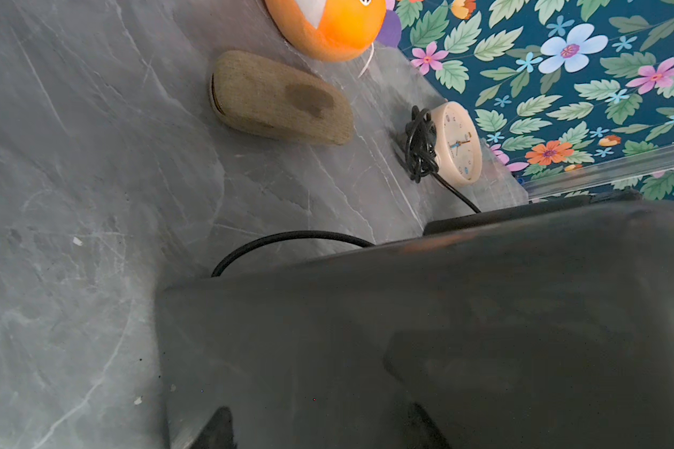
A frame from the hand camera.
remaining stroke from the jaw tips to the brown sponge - 26 centimeters
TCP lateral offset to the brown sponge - left by 5 centimeters
